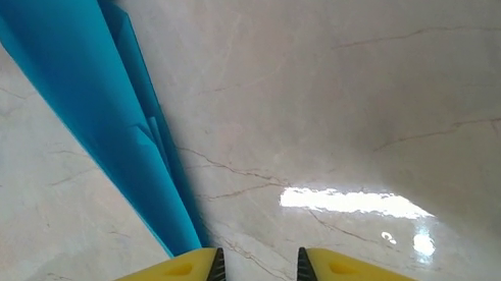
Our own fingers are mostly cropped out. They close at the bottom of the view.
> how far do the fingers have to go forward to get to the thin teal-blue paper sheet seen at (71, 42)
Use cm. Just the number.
9.0
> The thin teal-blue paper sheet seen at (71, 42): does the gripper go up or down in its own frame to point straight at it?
up
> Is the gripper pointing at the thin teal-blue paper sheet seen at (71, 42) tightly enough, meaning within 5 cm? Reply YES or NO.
NO
